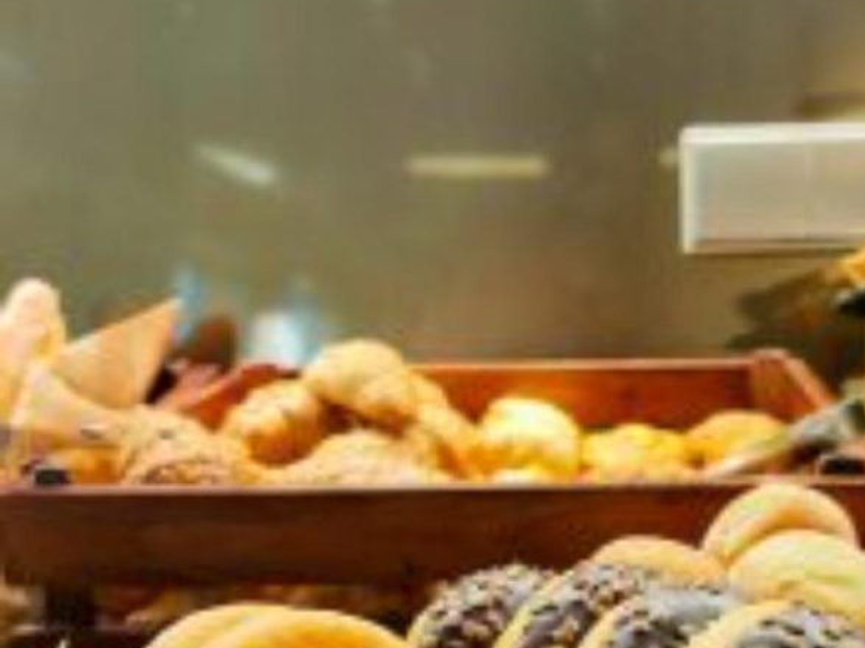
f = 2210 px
Input: please estimate depth for the bread roll at (774, 517)
Reply in plain English.
Output: Looking through the camera, the bread roll at (774, 517) is about 84 cm away.
